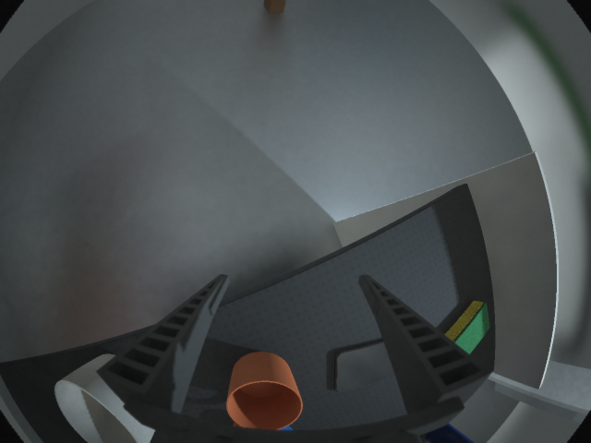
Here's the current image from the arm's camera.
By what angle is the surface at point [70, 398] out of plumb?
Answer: 1°
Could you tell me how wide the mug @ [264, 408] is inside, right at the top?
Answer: 2.9in
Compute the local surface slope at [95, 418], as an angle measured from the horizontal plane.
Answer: 88°
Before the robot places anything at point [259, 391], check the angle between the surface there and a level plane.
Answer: 1°
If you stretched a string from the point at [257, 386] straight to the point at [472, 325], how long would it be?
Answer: 13.8in
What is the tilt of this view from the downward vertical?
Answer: 12°
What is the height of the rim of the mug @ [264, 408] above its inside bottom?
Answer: 2.5in
